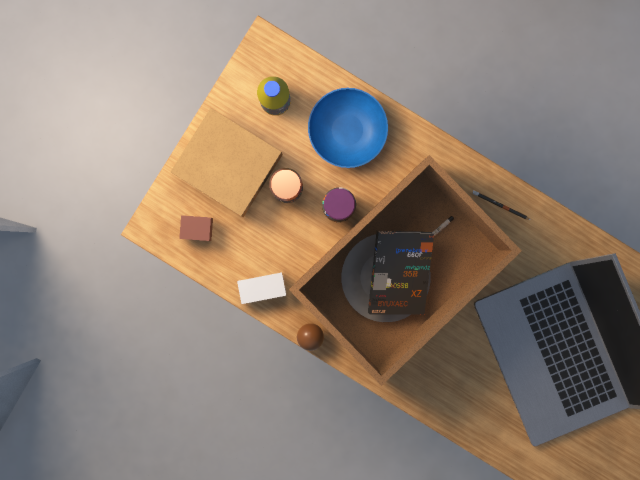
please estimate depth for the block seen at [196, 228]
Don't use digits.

Eight feet

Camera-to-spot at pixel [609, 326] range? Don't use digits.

Eight feet

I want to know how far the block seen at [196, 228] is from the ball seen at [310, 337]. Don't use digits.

One foot

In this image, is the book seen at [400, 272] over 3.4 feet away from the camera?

Yes

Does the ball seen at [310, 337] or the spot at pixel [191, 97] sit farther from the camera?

The spot at pixel [191, 97]

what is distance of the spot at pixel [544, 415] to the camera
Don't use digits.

Eight feet

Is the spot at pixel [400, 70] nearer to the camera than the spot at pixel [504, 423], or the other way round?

The spot at pixel [504, 423]

